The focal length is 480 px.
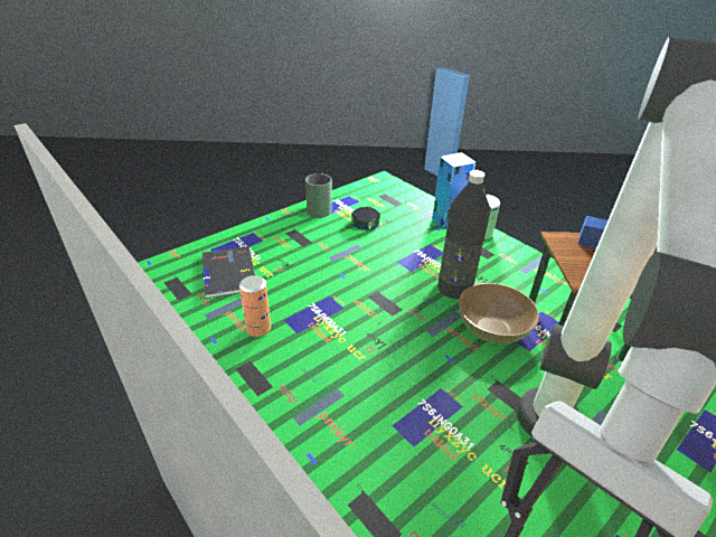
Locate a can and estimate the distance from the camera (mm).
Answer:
(365, 218), 1374 mm

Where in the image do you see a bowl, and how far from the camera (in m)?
(497,312), 1.106 m

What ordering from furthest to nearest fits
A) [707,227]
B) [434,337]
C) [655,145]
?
1. [434,337]
2. [655,145]
3. [707,227]

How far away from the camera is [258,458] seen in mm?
398

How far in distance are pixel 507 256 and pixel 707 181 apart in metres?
0.92

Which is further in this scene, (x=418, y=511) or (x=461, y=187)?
(x=461, y=187)

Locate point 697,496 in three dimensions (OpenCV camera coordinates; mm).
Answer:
(260, 175, 365)

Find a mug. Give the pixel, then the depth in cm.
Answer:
(319,196), 139.2 cm

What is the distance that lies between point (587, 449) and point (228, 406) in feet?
1.03

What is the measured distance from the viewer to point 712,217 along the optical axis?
380 millimetres

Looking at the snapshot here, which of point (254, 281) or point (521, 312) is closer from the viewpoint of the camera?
point (254, 281)

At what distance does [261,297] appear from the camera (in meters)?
0.97

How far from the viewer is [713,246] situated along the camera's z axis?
370 millimetres

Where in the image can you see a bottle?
[464, 237]

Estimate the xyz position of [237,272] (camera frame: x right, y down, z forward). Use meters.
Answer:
(-0.302, 0.010, 1.197)

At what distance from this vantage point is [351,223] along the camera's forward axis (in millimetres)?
1408

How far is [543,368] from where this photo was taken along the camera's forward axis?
2.545 ft

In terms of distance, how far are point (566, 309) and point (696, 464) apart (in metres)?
0.33

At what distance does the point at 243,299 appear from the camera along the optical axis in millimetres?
976

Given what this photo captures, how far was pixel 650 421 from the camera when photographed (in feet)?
1.24

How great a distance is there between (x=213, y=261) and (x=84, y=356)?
1.39 m
